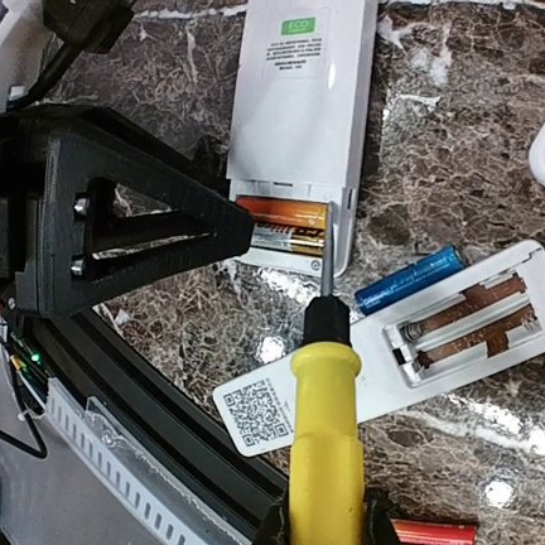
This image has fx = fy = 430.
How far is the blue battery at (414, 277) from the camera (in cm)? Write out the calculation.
True size ≈ 4.2 cm
Edges: (358, 306), (458, 256)
Size in pixels = √((458 − 358)² + (306 − 256)²) = 112 px
Distance = focal length × true size / size in pixels = 430 × 4.2 / 112 = 16.1 cm
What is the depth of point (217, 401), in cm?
18.6
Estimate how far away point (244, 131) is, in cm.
16.6
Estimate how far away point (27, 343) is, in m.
0.31
